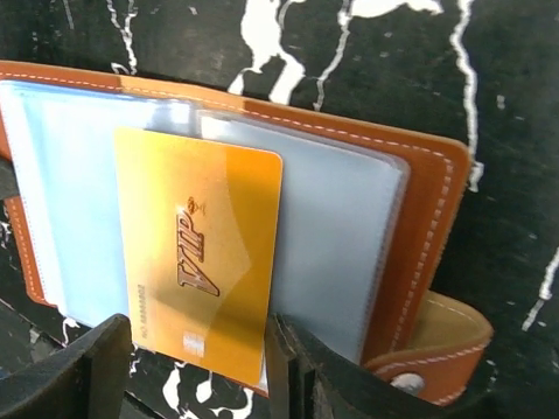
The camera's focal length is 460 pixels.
The range from the camera to the brown card holder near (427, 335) is 0.12 m.
To line the gripper up with the brown card holder, it needs to move 0.06 m to the right.
